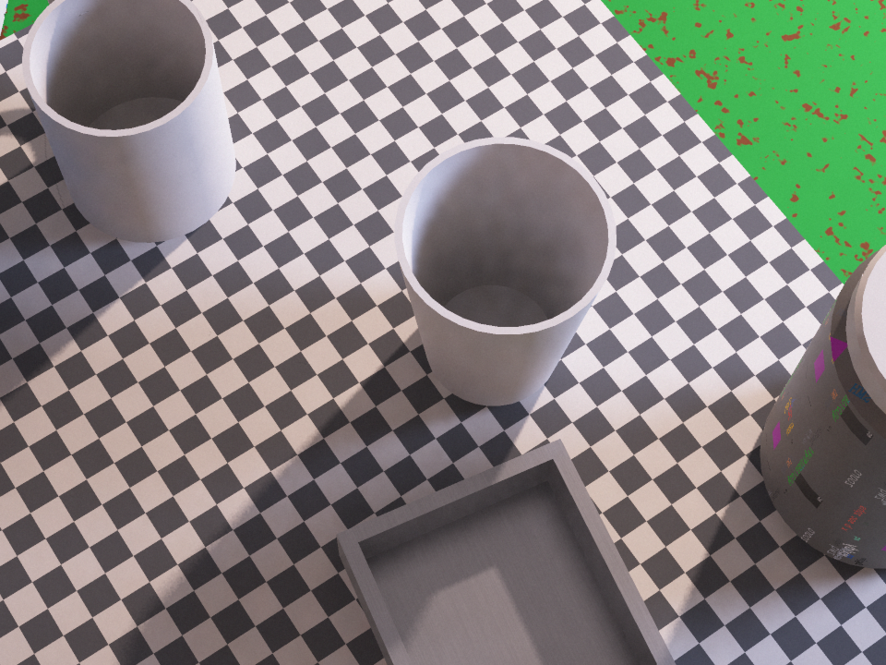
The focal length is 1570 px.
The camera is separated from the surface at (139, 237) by 69.1 cm.
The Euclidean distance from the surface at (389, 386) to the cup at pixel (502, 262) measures 7.1 cm.
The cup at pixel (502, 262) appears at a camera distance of 67.0 cm.
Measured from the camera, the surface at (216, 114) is 65.0 cm away.
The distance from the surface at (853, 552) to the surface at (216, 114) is 31.3 cm.
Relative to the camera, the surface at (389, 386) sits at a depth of 67.0 cm.
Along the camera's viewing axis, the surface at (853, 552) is 62.3 cm out.
